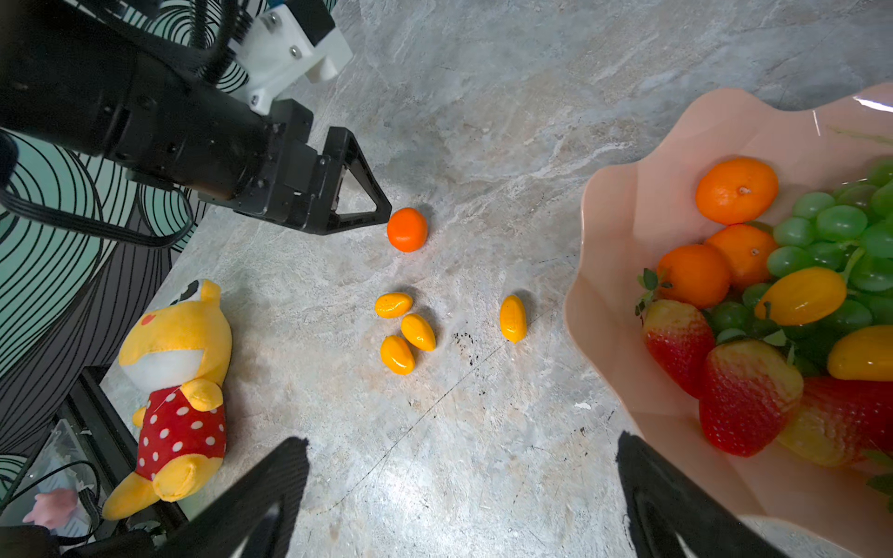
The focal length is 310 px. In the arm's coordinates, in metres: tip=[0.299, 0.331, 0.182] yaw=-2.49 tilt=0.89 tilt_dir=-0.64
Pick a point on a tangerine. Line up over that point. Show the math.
Tangerine: pixel (736, 192)
Where the gripper would land: (528, 424)
Error right in the image ≈ 0.153 m
Error up in the image ≈ 0.133 m
Image right, in the arm's axes = (cos(yaw), sin(yaw)) = (cos(-2.49), sin(-2.49)) = (-0.795, -0.606)
Image up, in the arm's axes = (-sin(yaw), cos(yaw)) = (0.606, -0.795)
Move = error right × image right + error up × image up = 0.153 × (-0.795, -0.606) + 0.133 × (0.606, -0.795) = (-0.041, -0.198) m
New position = tip + move = (0.299, 0.331) + (-0.041, -0.198) = (0.258, 0.133) m
Distance to move = √((-0.041)² + (-0.198)²) = 0.202 m
Lined up before moving (within 0.02 m)? 0.202 ≥ 0.02, so no
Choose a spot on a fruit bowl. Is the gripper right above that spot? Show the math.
Fruit bowl: pixel (820, 146)
Where the gripper would land: (528, 424)
Error right in the image ≈ 0.208 m
Error up in the image ≈ 0.158 m
Image right, in the arm's axes = (cos(yaw), sin(yaw)) = (cos(-2.49), sin(-2.49)) = (-0.795, -0.606)
Image up, in the arm's axes = (-sin(yaw), cos(yaw)) = (0.606, -0.795)
Move = error right × image right + error up × image up = 0.208 × (-0.795, -0.606) + 0.158 × (0.606, -0.795) = (-0.070, -0.252) m
New position = tip + move = (0.299, 0.331) + (-0.070, -0.252) = (0.229, 0.079) m
Distance to move = √((-0.070)² + (-0.252)²) = 0.262 m
Lined up (within 0.02 m)? 0.262 ≥ 0.02, so no
